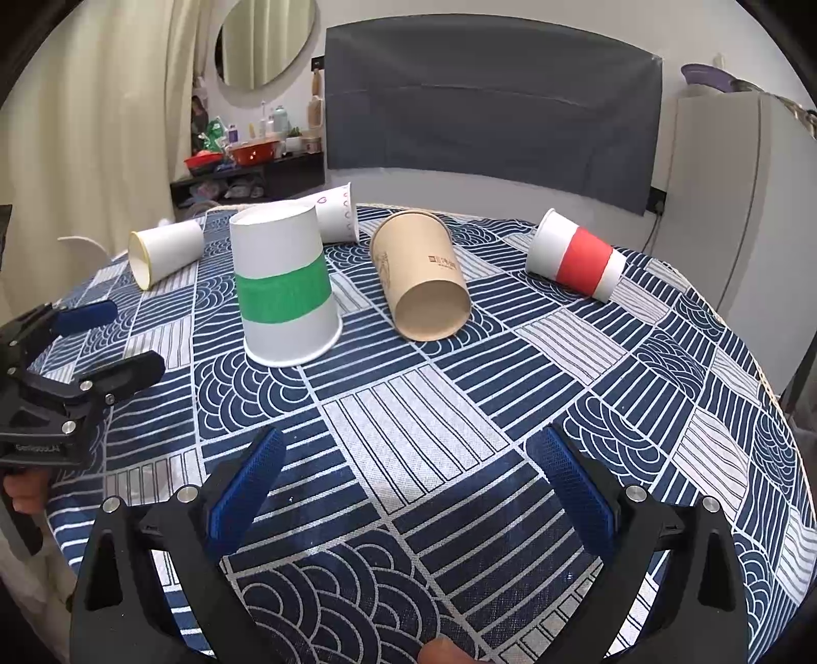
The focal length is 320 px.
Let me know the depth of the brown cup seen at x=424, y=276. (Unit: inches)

7.1

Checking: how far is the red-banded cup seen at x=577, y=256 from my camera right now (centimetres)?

25.0

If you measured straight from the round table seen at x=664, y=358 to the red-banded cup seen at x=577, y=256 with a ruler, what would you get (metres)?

0.123

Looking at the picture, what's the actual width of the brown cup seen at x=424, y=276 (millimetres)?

52

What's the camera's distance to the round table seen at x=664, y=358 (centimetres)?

20.4

